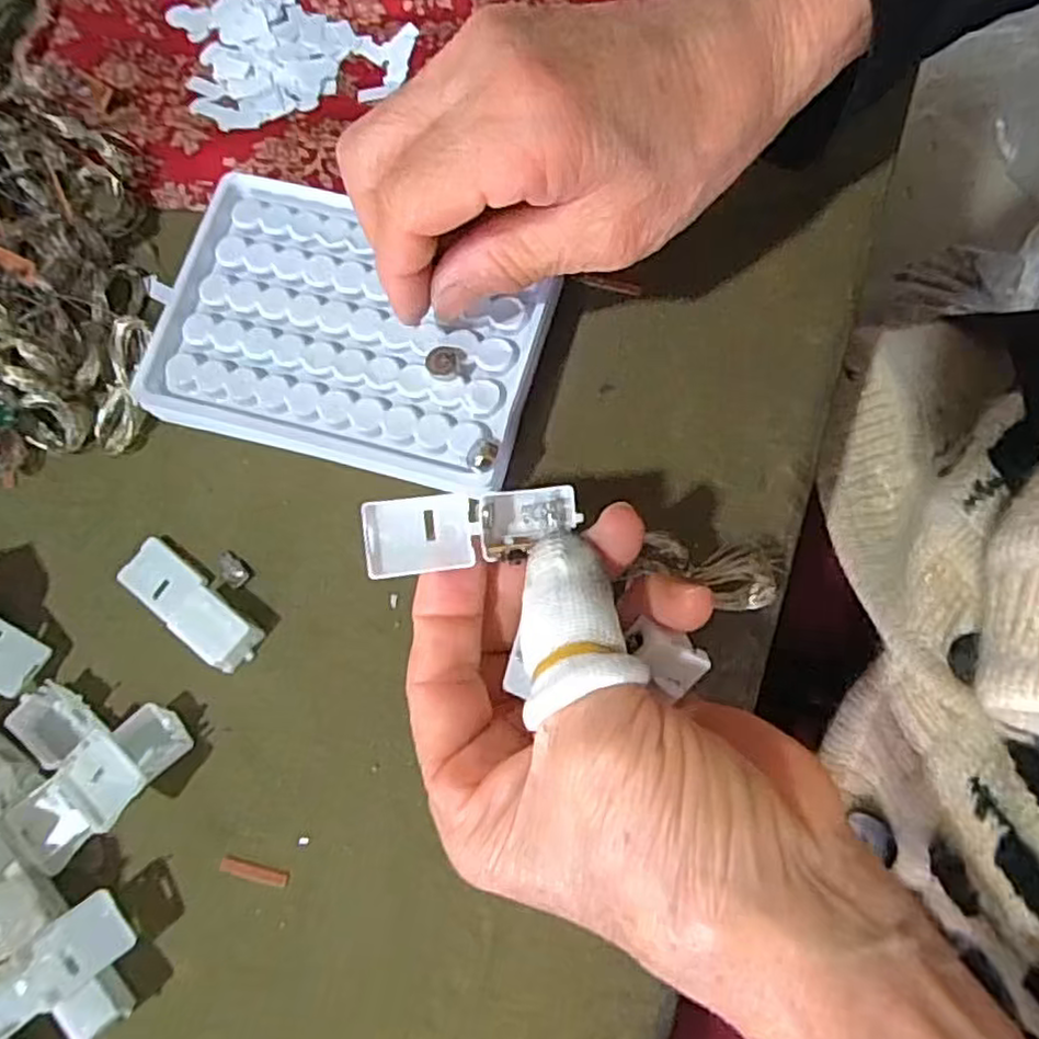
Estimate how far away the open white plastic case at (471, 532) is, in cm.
19.4
